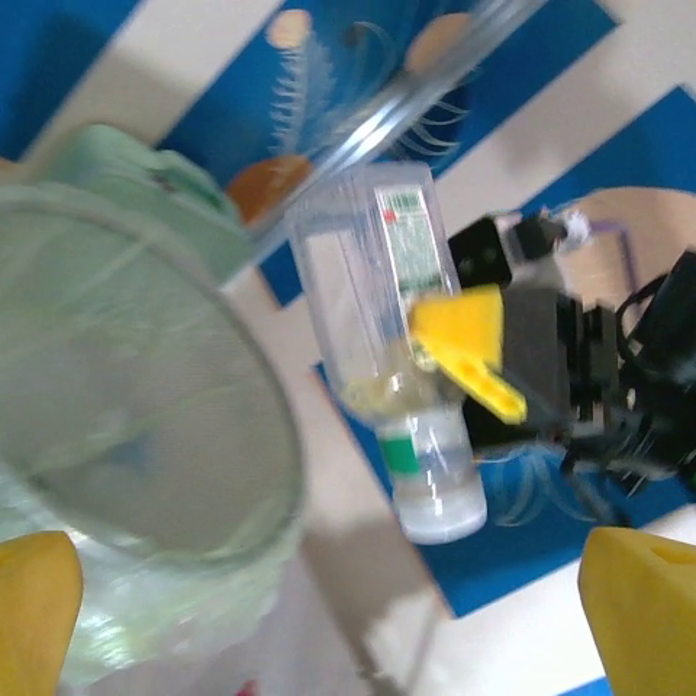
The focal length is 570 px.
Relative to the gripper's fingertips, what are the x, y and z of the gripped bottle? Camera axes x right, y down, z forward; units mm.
(26, -40, 150)
